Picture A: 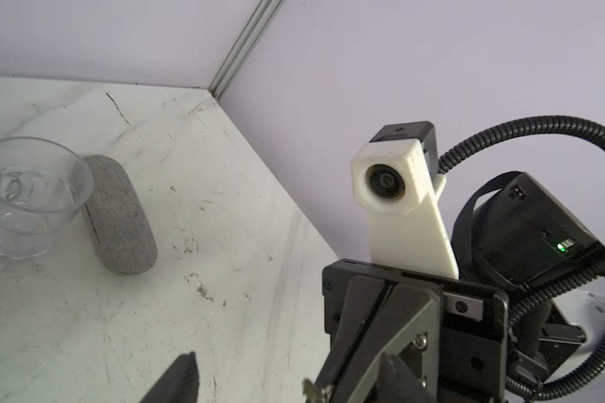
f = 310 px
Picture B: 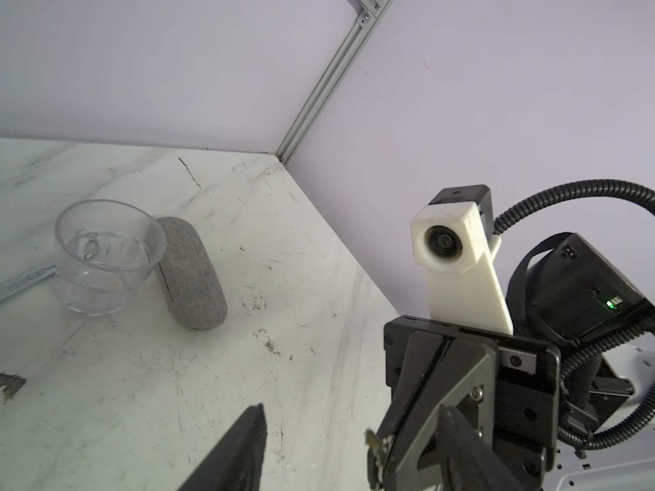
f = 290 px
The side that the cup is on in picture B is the left.
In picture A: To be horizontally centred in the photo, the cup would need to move right.
